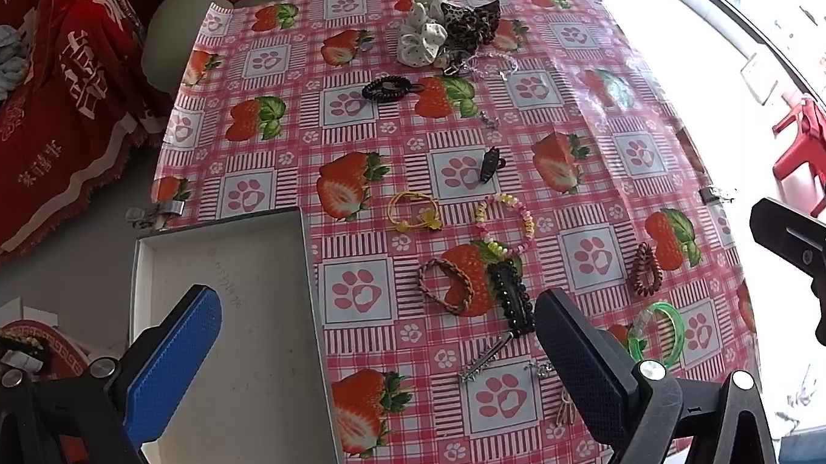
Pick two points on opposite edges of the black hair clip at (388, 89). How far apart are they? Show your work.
Actual size ≈ 8.0 cm
Edges: (362, 89), (422, 89)
Apparent size = 422 - 362 = 60 px
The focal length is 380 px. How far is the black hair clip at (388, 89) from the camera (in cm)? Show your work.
Depth = focal length · actual size / apparent size = 380 · 8.0 / 60 = 50.7 cm
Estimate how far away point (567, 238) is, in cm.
36.3
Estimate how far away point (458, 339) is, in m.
0.33
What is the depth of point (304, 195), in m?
0.42
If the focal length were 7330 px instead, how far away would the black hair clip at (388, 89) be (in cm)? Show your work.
Depth = focal length · actual size / apparent size = 7330 · 8.0 / 60 = 977.3 cm
